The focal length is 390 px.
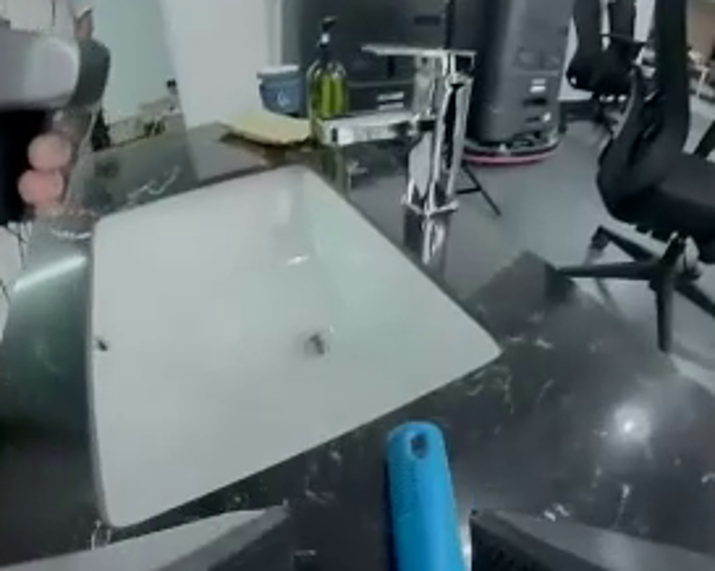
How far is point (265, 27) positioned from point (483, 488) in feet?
3.951

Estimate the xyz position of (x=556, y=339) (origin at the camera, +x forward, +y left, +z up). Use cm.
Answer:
(28.8, -15.7, -4.0)

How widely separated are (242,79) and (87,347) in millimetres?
1008

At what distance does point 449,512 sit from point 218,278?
289 mm

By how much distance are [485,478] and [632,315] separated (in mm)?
1211

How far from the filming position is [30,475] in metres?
0.200

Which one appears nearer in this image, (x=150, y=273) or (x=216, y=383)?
(x=216, y=383)

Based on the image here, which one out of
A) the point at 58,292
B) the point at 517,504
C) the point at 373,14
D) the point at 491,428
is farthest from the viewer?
the point at 373,14

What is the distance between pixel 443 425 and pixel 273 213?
0.327 metres

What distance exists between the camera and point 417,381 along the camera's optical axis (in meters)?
0.264

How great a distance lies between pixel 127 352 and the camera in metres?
0.289

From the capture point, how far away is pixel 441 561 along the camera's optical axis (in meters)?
0.139

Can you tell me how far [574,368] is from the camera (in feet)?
0.869

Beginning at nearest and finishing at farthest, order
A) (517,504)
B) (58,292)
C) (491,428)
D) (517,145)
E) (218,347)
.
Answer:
1. (517,504)
2. (491,428)
3. (218,347)
4. (58,292)
5. (517,145)

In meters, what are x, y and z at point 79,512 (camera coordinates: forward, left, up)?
(0.185, 0.166, -0.129)

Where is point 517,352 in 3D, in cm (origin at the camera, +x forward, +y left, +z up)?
(28.0, -12.0, -4.9)

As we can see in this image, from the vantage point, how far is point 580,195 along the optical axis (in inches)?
69.78

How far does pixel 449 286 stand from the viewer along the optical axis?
0.346m

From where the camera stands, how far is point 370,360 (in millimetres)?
281

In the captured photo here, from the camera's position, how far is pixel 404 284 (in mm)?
351

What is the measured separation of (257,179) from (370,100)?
3.325 ft

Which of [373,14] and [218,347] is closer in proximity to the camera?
[218,347]

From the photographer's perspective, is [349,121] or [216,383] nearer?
[216,383]
